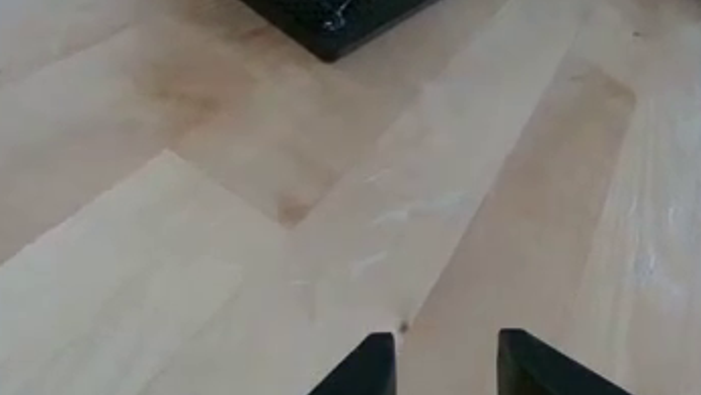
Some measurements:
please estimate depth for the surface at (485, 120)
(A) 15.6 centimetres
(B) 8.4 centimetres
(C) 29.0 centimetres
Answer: (C)
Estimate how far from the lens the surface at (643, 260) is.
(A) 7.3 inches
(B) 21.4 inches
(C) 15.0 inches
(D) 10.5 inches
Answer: (D)
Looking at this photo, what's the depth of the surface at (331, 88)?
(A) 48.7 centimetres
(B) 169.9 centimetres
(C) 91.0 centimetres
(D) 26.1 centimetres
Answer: (D)
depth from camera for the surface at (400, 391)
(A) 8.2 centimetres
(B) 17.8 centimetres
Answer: (B)
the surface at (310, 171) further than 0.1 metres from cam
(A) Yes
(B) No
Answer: (A)
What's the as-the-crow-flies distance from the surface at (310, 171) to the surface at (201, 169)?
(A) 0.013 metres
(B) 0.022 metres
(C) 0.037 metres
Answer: (C)
